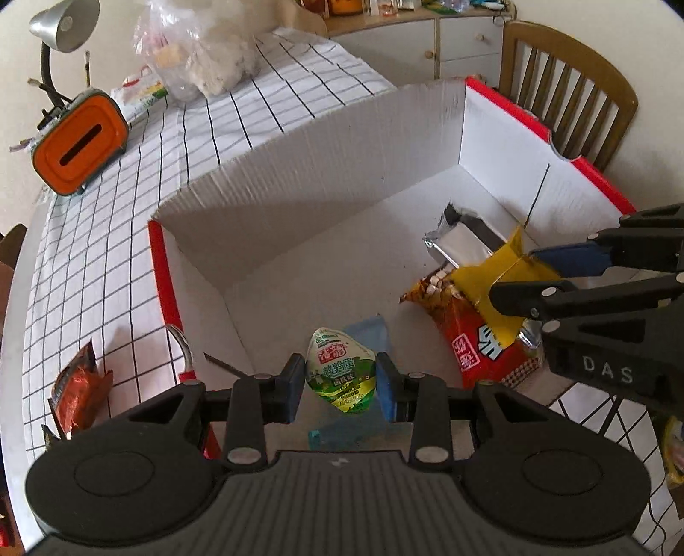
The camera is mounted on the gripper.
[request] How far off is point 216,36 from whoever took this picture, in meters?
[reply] Approximately 0.381 m.
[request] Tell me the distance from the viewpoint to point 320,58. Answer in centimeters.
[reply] Around 48.8 cm.
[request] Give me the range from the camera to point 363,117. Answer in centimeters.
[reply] 21.4 cm.
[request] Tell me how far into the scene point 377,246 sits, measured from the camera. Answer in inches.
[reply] It's roughly 10.7 in from the lens.
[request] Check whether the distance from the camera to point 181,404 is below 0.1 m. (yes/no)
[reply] Yes
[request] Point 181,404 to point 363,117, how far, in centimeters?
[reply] Somewhere around 21.8 cm.
